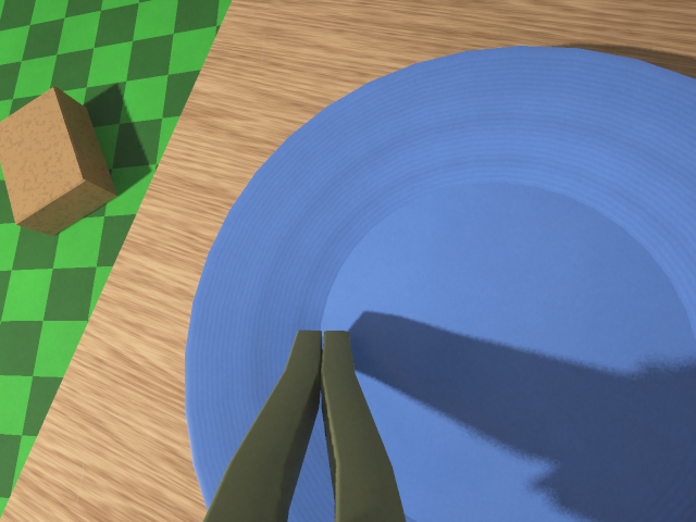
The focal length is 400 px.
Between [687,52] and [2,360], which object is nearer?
[687,52]

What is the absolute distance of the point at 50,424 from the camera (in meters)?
0.188

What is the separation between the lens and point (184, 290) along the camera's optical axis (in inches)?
7.43

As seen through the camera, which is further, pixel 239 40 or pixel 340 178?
pixel 239 40

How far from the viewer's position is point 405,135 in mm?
168

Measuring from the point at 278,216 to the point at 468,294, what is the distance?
0.083 m

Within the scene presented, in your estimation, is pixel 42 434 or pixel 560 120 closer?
pixel 560 120

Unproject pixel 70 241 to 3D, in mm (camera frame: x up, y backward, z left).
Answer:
(10, -211, 146)

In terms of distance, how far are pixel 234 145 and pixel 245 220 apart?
0.055 meters

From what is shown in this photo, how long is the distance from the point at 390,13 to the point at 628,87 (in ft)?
0.372

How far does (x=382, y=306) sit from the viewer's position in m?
0.163

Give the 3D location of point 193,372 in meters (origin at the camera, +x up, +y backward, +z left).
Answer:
(-0.043, -0.155, 0.060)

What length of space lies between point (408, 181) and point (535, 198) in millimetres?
51

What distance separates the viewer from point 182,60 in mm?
223

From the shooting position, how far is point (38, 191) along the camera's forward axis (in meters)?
0.195

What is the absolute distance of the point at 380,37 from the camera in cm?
19.7

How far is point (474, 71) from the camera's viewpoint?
0.526ft
